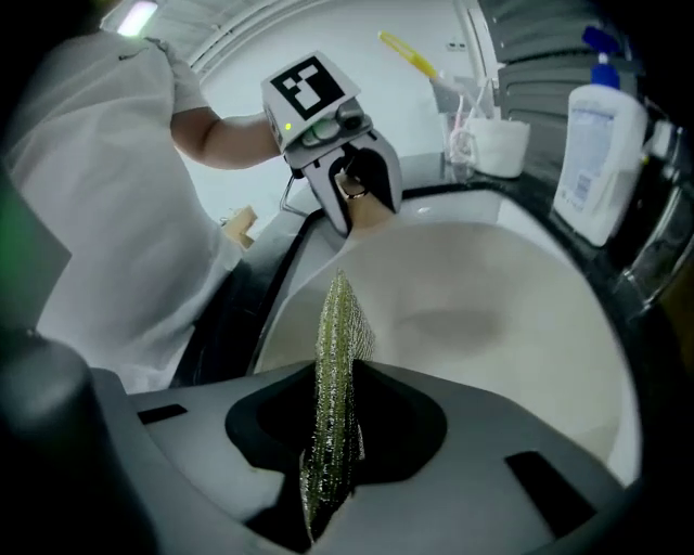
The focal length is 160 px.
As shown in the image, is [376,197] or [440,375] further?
[376,197]

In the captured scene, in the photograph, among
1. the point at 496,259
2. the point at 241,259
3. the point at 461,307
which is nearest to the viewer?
the point at 496,259

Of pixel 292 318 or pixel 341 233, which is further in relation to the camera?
pixel 341 233

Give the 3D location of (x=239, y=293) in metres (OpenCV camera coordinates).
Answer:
(-0.116, 0.017, 0.161)

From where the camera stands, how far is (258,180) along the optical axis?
71.31 inches

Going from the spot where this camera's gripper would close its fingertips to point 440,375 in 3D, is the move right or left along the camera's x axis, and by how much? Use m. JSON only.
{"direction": "right", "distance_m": 0.107}

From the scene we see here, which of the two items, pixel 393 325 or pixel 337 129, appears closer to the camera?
pixel 337 129

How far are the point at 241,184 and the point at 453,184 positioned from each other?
2.565 meters

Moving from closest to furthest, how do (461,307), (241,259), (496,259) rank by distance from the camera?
(496,259) < (461,307) < (241,259)

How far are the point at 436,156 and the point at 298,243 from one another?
0.422m

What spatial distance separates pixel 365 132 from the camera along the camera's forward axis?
0.489ft

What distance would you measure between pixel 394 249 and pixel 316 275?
0.286 ft

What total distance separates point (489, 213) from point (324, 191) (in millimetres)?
255

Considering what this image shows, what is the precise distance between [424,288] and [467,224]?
87mm

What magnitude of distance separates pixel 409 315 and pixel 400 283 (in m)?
0.043

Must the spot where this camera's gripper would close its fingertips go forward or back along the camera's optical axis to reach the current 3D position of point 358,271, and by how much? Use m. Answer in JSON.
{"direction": "forward", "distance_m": 0.064}

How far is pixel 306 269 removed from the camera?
18.3cm

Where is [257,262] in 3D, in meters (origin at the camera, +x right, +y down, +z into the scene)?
(-0.112, -0.019, 0.196)

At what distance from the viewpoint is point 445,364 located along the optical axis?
14.7 cm

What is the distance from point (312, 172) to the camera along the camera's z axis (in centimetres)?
15.9

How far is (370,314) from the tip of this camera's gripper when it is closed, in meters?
0.092

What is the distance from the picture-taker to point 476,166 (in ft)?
0.671

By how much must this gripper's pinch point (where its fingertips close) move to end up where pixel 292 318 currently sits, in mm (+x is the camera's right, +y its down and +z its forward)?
(-40, -17, 35)

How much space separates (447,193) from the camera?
20.8 centimetres

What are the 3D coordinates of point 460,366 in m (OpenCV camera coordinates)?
(0.122, 0.094, 0.139)

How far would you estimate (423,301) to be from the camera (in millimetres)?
187

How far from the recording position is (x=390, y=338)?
0.602 feet
